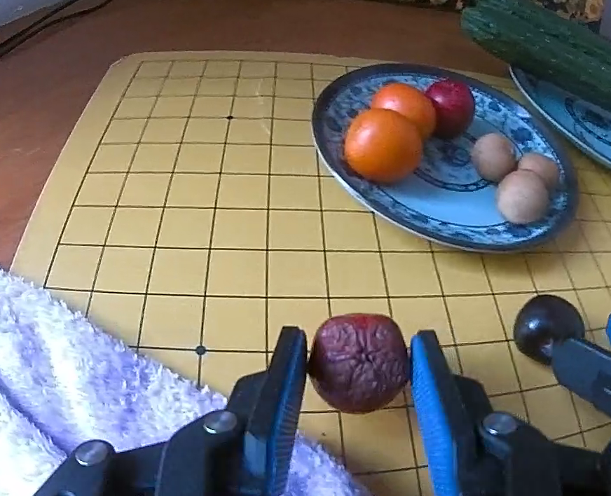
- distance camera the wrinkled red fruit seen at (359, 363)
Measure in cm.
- 11.1 cm.
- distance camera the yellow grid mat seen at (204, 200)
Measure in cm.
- 19.0 cm.
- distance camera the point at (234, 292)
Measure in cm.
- 16.3 cm.
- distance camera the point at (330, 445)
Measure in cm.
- 13.0 cm.
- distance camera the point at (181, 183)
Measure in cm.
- 19.5 cm.
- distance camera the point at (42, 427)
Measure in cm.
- 11.4 cm.
